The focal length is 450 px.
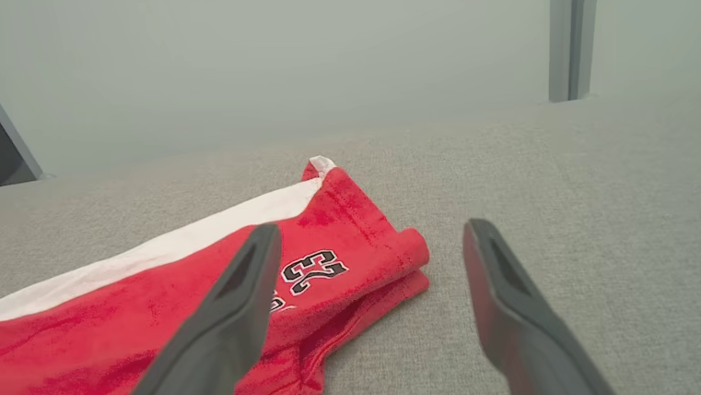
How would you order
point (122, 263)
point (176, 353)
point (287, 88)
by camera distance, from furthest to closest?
point (287, 88)
point (122, 263)
point (176, 353)

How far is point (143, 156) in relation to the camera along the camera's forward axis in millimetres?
845

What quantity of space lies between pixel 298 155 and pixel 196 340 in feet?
1.17

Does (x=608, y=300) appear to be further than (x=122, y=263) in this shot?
No

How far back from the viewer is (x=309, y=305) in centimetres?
20.7

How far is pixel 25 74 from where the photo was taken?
2.541ft

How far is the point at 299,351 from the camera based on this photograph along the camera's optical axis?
204 mm

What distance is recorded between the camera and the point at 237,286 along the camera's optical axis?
0.09 m

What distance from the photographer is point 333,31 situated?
0.69 m

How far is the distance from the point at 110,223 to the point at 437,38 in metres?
0.52

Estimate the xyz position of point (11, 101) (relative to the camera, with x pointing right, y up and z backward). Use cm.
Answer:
(-59.6, 16.9, -80.6)

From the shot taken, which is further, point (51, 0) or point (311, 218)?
point (51, 0)

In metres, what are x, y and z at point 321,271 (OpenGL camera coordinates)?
(-0.015, -0.039, -0.235)

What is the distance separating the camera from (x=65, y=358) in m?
0.22

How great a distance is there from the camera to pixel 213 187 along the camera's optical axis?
39.5cm

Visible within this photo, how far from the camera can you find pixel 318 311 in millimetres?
204

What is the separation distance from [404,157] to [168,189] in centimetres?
21.2

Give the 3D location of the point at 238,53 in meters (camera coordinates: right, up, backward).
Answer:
(-0.177, 0.227, -0.720)

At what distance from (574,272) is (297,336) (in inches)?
5.74

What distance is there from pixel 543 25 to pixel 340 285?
0.60 metres

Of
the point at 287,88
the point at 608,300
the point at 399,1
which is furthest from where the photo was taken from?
the point at 287,88

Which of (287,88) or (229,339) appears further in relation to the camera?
(287,88)

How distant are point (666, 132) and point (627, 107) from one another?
0.06 metres
